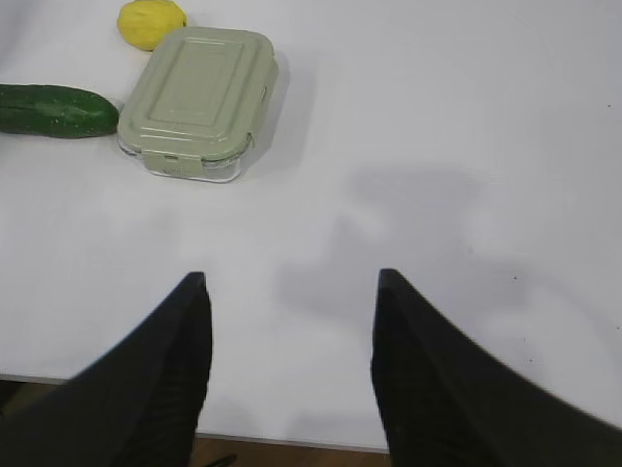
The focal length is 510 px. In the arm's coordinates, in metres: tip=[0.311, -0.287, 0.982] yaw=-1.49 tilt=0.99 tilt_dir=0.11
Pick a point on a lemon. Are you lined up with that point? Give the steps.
Lemon: pixel (147, 20)
Spot straight below the gripper: (298, 438)
Error right in the picture ≈ -0.139 m
Error up in the picture ≈ 0.367 m
Picture right, in the arm's axes = (cos(yaw), sin(yaw)) = (cos(-1.49), sin(-1.49)) = (0.081, -0.997)
Picture up, in the arm's axes = (-sin(yaw), cos(yaw)) = (0.997, 0.081)
Move = error right * picture right + error up * picture up = -0.139 * (0.081, -0.997) + 0.367 * (0.997, 0.081) = (0.355, 0.168) m
Goal = tip + move = (0.311, -0.287) + (0.355, 0.168) = (0.666, -0.119) m
Distance to move = sqrt(0.355^2 + 0.168^2) = 0.393 m
Lined up (within 0.02 m)? 0.393 >= 0.02, so no
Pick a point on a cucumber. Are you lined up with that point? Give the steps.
Cucumber: pixel (43, 110)
Spot straight below the gripper: (298, 438)
Error right in the picture ≈ -0.211 m
Error up in the picture ≈ 0.254 m
Picture right, in the arm's axes = (cos(yaw), sin(yaw)) = (cos(-1.49), sin(-1.49)) = (0.081, -0.997)
Picture up, in the arm's axes = (-sin(yaw), cos(yaw)) = (0.997, 0.081)
Move = error right * picture right + error up * picture up = -0.211 * (0.081, -0.997) + 0.254 * (0.997, 0.081) = (0.236, 0.231) m
Goal = tip + move = (0.311, -0.287) + (0.236, 0.231) = (0.547, -0.056) m
Distance to move = sqrt(0.236^2 + 0.231^2) = 0.330 m
Lined up (within 0.02 m)? 0.330 >= 0.02, so no
